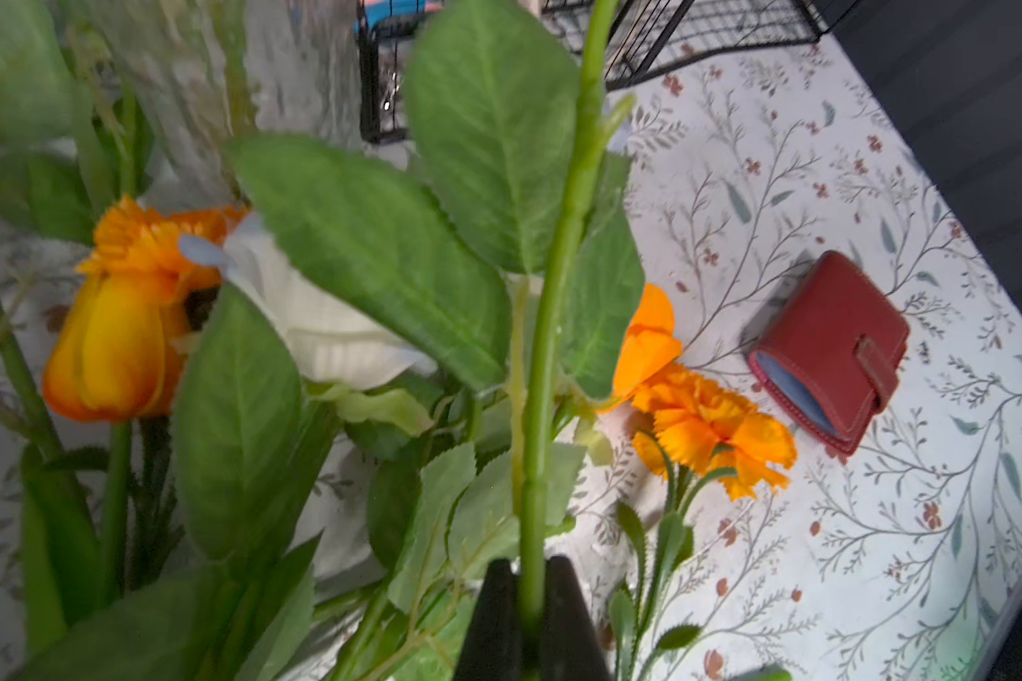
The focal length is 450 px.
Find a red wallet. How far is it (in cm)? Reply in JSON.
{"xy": [827, 353], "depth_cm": 25.8}
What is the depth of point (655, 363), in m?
0.198
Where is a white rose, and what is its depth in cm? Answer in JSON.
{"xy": [342, 348], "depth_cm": 12.7}
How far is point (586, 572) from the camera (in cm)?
20.9
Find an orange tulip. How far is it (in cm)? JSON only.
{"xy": [113, 370], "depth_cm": 12.5}
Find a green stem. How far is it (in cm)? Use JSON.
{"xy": [773, 679], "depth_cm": 21.6}
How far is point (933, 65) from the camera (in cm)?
38.4
